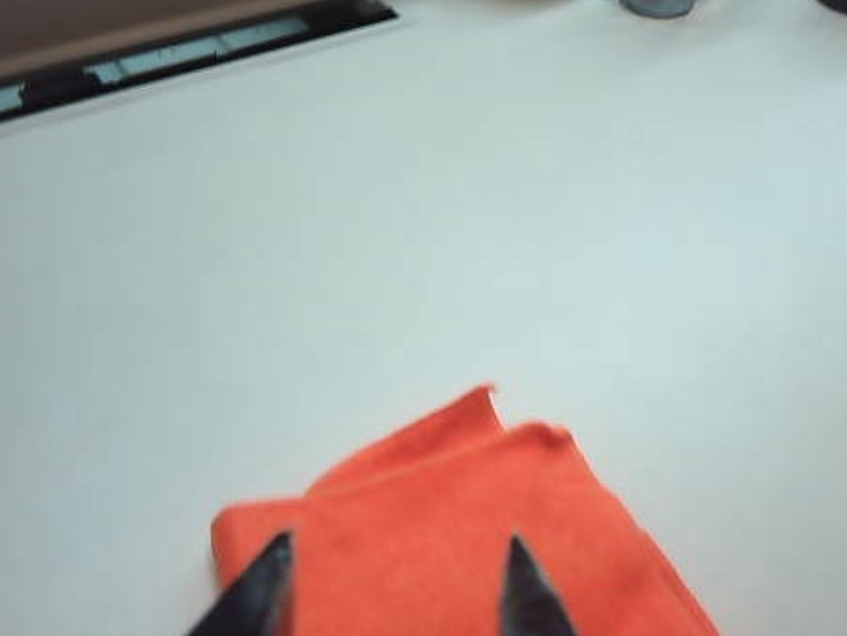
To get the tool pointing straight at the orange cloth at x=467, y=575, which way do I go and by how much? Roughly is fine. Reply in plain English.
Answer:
Aiming the tool tip at the orange cloth at x=467, y=575 without moving forward requires 0 cm right and 19 cm down.
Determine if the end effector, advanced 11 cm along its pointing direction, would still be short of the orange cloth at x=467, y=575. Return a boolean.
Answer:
True
